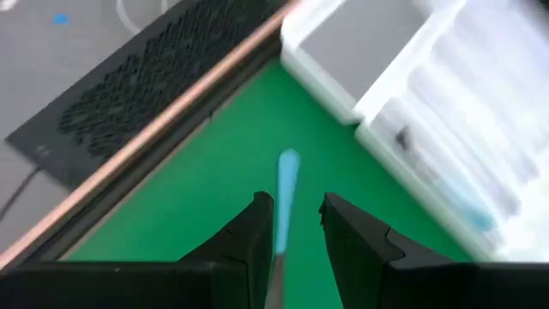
ok so point (476,31) and point (143,209), which one is further away from the camera in this shot The more distant is point (476,31).
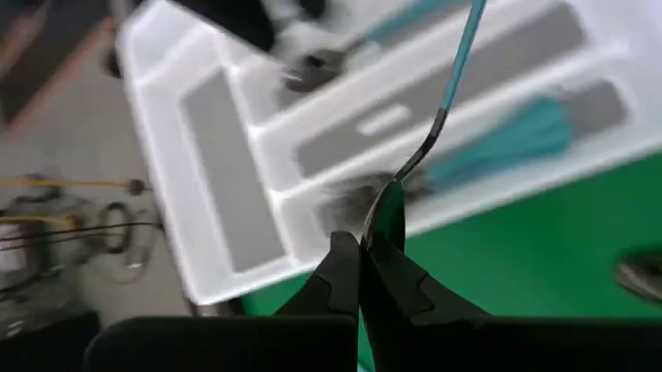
ok so point (72,69) and point (138,225), which one is further away from the camera in this shot The more distant is point (72,69).
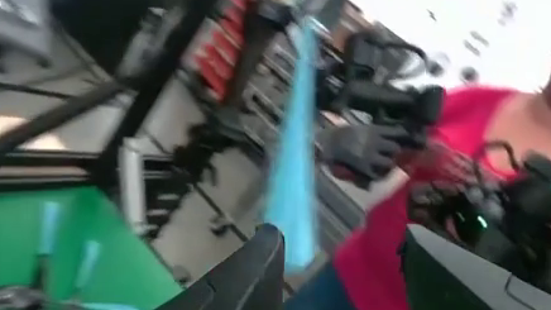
ok so point (392,280) and point (180,227), which one is further away from the camera in this shot The more distant is point (180,227).
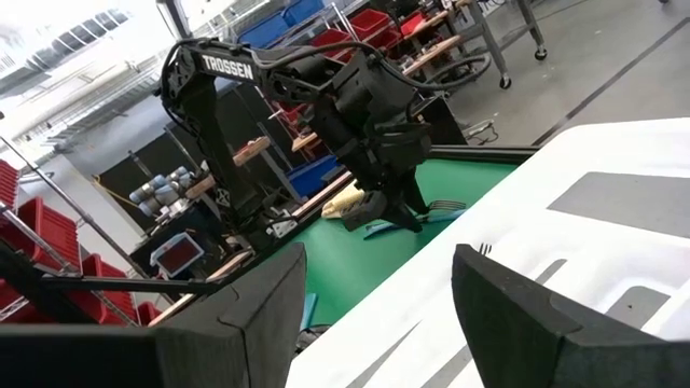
ok so point (161,165) and point (479,202), which one is further away from the camera in this shot The more distant is point (161,165).
